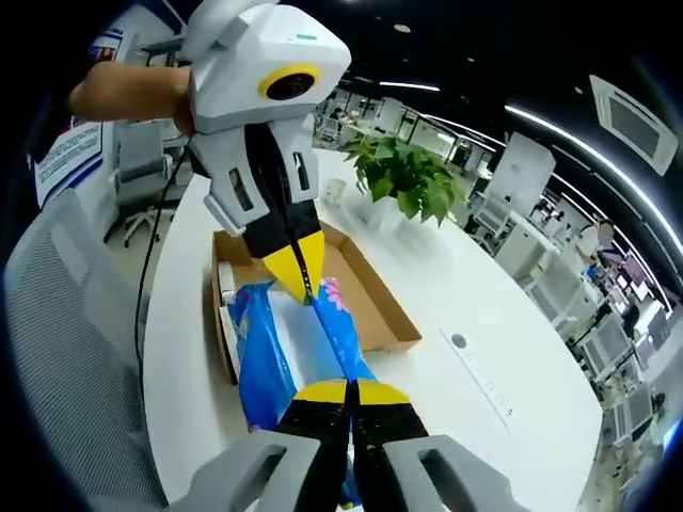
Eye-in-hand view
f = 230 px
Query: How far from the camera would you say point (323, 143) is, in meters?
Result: 4.890 meters.
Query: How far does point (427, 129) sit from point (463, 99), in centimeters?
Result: 162.0 centimeters.
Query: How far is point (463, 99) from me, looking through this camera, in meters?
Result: 3.517 meters.
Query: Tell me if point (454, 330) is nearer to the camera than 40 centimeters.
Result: No.
